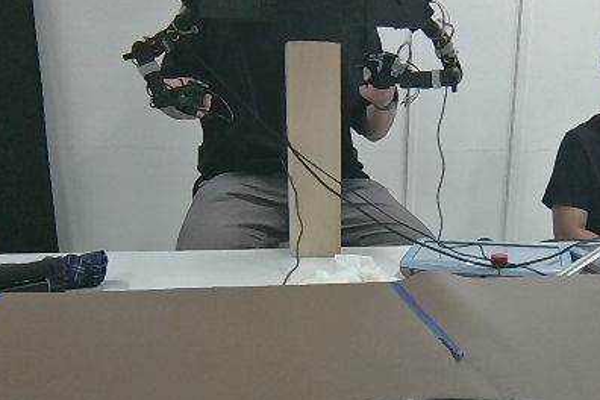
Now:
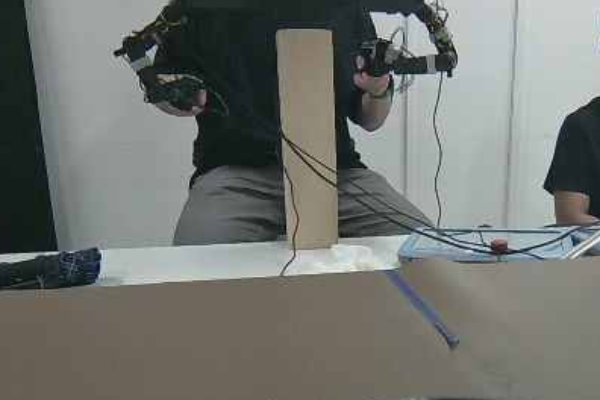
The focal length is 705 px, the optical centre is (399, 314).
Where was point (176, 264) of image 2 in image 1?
[180, 269]
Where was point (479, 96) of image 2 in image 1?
[481, 109]
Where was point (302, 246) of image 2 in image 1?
[304, 254]
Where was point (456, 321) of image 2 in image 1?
[461, 335]
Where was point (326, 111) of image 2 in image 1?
[333, 122]
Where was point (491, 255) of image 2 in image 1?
[491, 268]
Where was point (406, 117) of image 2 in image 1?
[409, 129]
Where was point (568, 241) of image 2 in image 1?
[567, 257]
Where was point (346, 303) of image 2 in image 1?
[353, 314]
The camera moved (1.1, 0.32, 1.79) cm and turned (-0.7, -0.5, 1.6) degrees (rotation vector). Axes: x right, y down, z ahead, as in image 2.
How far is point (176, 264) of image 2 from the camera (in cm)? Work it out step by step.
In image 1: (180, 269)
Lens distortion: small
Without the rotation = (180, 269) rotated by (0.7, 0.5, -1.6) degrees = (185, 267)
Parallax in x = 185 − 176 = 9 px, too small to triangulate
Estimated depth ≈ 124.1 cm
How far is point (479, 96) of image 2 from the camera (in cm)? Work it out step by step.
In image 1: (481, 109)
Lens distortion: small
Without the rotation = (481, 109) rotated by (0.7, 0.5, -1.6) degrees = (482, 97)
Parallax in x = 482 − 479 = 3 px, too small to triangulate
Estimated depth ≈ 268.8 cm
